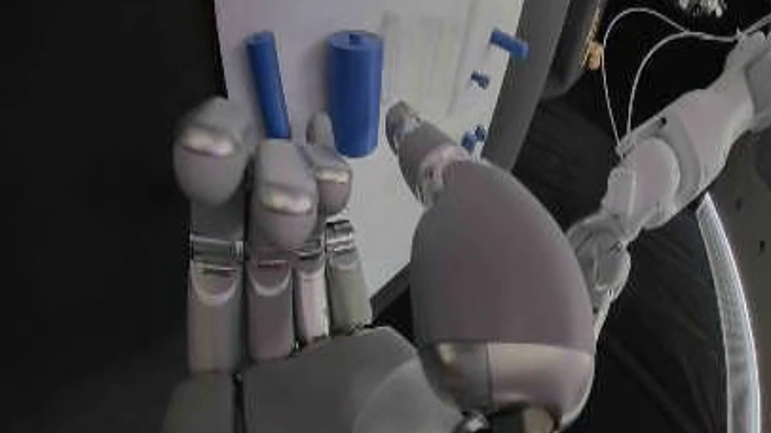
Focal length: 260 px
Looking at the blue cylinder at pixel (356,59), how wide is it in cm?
Looks like 3.1 cm.
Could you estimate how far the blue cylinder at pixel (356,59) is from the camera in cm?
Depth: 13.2 cm.
